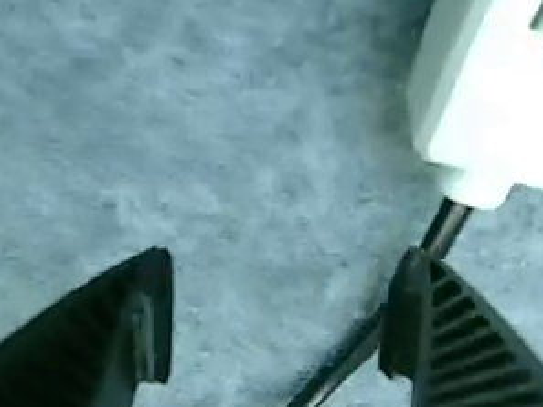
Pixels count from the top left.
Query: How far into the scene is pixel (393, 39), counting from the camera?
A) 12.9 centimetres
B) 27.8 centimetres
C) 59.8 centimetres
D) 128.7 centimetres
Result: A) 12.9 centimetres
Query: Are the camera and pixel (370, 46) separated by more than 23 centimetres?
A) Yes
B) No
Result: B) No
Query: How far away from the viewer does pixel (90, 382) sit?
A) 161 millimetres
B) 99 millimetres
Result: B) 99 millimetres
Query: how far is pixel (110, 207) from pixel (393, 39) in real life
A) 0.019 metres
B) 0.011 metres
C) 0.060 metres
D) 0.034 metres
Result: C) 0.060 metres
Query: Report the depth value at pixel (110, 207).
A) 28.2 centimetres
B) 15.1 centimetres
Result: B) 15.1 centimetres
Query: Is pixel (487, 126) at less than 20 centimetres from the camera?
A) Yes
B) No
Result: A) Yes
